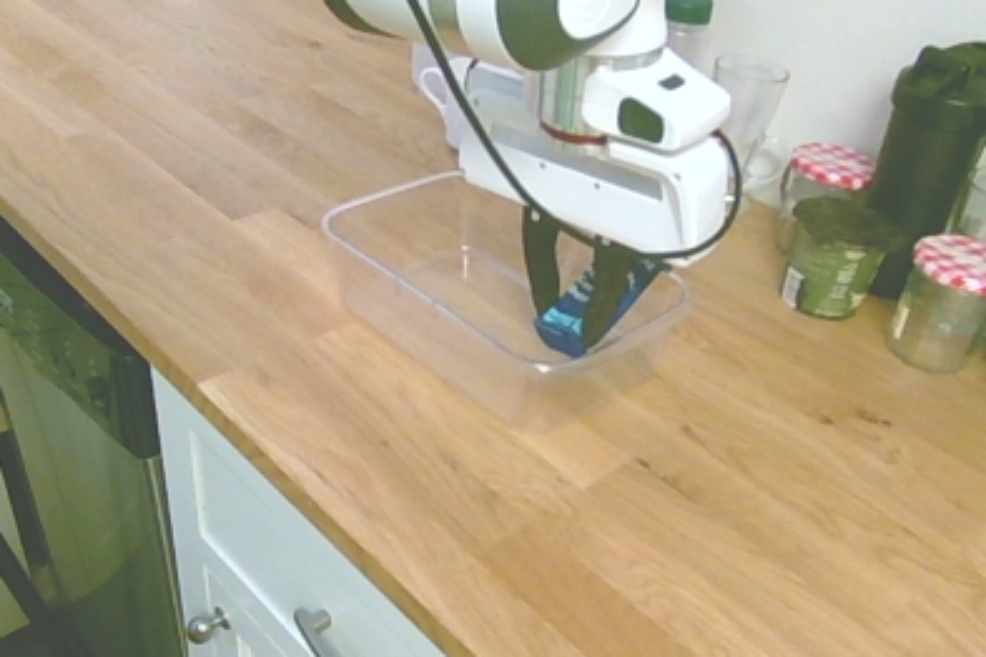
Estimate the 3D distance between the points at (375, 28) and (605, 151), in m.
0.162
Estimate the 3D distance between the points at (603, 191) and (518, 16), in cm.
17.6
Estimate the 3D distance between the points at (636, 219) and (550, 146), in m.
0.078
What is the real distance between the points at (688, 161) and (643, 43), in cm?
7.4
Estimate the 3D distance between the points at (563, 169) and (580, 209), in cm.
2.9
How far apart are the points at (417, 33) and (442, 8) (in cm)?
3.6
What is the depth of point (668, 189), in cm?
60.1
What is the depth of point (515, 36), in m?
0.489
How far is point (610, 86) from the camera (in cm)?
57.5
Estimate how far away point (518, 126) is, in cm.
66.2
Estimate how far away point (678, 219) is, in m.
0.605
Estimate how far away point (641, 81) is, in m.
0.582
